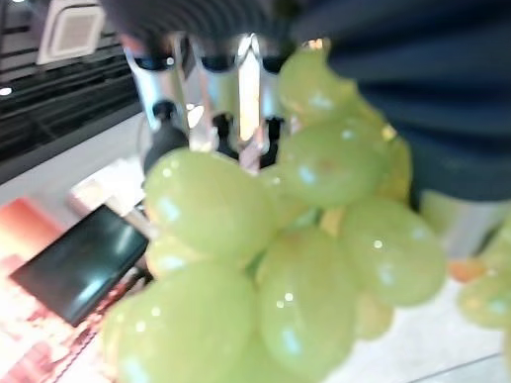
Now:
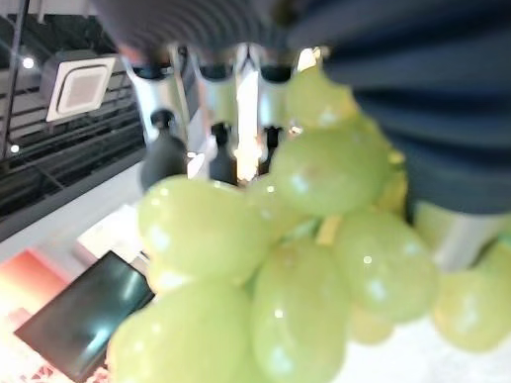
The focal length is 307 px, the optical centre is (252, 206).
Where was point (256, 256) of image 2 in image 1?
moved
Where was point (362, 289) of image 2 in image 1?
moved
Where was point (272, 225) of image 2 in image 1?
moved
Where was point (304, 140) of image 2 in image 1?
moved
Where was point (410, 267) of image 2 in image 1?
moved
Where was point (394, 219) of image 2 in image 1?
moved
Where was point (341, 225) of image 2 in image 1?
moved
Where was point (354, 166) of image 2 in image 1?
moved
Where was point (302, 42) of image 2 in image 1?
on the gripper
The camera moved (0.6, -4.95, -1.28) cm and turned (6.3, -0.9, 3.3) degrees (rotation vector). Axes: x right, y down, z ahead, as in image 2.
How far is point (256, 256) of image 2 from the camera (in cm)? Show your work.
Same point in image 1: it moved, so can't triangulate
Estimated depth ~ 8.8 cm
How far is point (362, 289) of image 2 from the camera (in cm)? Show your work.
Same point in image 1: it moved, so can't triangulate
Estimated depth ~ 7.8 cm
